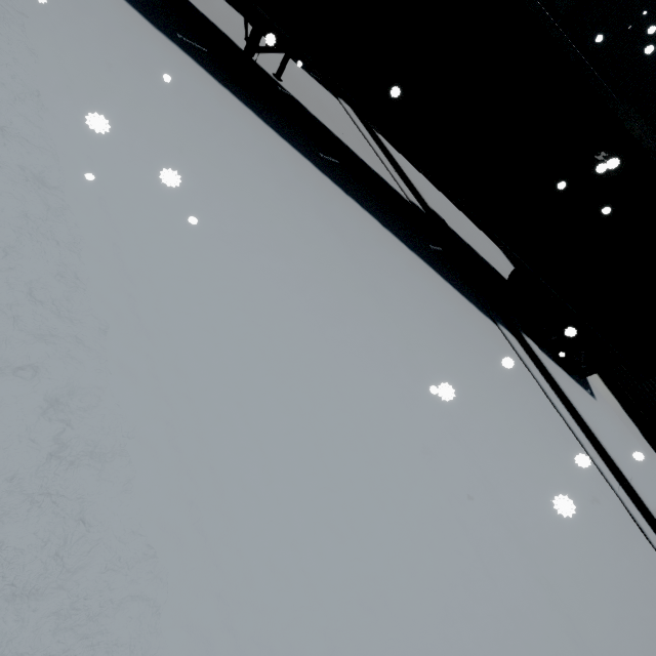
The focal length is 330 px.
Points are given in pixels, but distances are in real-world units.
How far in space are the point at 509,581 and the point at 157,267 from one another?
541cm

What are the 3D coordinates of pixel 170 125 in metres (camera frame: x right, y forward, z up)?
(-2.35, 4.90, 3.03)

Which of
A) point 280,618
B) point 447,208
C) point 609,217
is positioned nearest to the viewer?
point 280,618

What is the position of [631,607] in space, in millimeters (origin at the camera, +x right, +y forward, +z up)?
(4763, 5141, -4378)

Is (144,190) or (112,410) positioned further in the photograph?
(144,190)

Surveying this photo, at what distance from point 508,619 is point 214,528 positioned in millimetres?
3504

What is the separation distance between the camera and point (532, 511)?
4.95 metres

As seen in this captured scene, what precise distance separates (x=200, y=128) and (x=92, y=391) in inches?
185

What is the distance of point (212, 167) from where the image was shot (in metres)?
4.94

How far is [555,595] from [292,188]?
23.8 ft

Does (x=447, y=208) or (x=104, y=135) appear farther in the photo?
(x=447, y=208)

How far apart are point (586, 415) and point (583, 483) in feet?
6.48

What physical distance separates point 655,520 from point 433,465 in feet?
21.7

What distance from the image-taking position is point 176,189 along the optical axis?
4.23 metres

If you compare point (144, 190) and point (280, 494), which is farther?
point (144, 190)

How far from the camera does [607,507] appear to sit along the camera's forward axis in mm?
6480

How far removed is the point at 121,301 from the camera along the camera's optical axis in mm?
3002

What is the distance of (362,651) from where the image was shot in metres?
2.61

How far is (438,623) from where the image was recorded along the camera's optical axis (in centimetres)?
310

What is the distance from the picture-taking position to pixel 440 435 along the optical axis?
464 centimetres

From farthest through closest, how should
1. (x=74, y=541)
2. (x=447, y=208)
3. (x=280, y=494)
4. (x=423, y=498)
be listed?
(x=447, y=208) → (x=423, y=498) → (x=280, y=494) → (x=74, y=541)

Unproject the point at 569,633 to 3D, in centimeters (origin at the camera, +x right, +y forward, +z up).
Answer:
(296, 402, -375)

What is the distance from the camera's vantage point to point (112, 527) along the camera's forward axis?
211 centimetres
